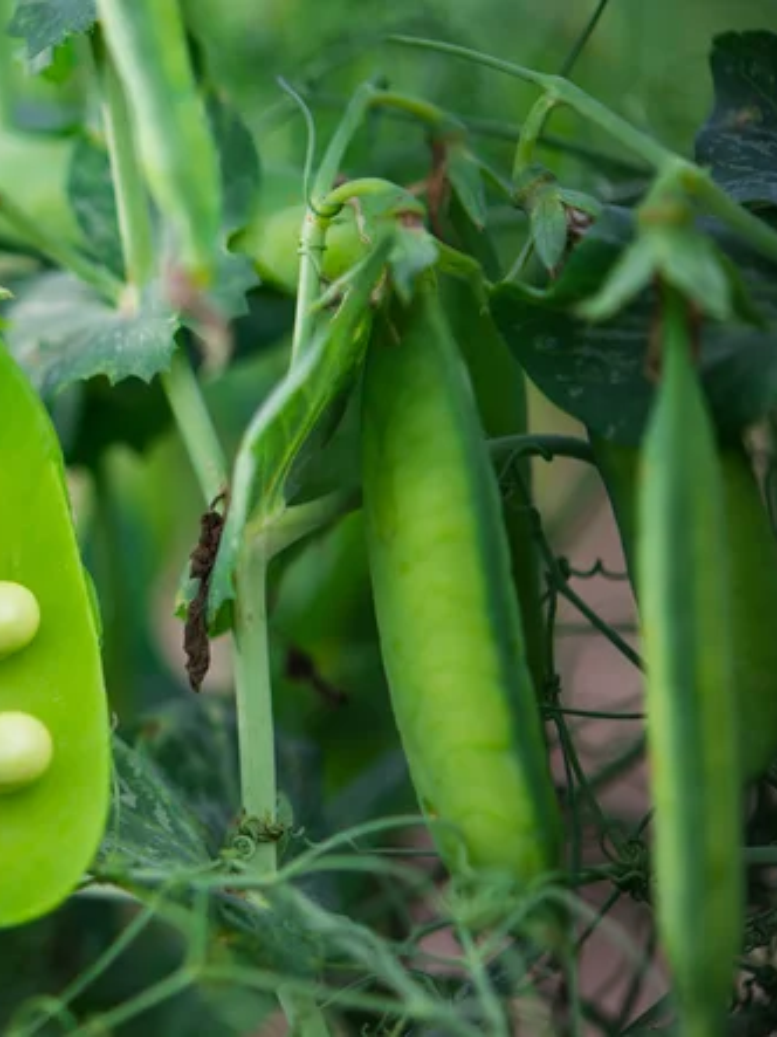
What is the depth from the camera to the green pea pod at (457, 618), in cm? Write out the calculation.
Edges: (392, 301), (492, 871)
True size across the view ≈ 5.2 cm
Size in pixels = √((492 - 392)² + (871 - 301)²) = 579 px
Focal length ≈ 2970 px
Distance = focal length · true size / size in pixels = 2970 · 5.2 / 579 = 26.7 cm
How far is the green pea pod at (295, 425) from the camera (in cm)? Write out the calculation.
Edges: (388, 245), (215, 571)
True size across the view ≈ 3.4 cm
Size in pixels = √((388 - 215)² + (571 - 245)²) = 369 px
Distance = focal length · true size / size in pixels = 2970 · 3.4 / 369 = 27.4 cm
